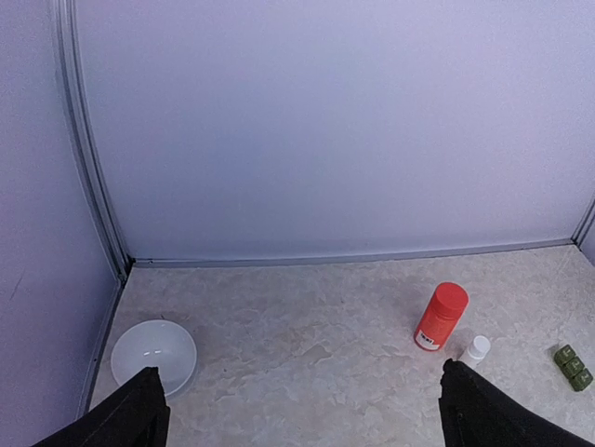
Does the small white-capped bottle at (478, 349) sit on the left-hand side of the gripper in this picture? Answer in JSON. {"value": false}
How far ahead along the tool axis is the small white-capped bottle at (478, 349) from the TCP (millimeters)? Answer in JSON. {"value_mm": 214}
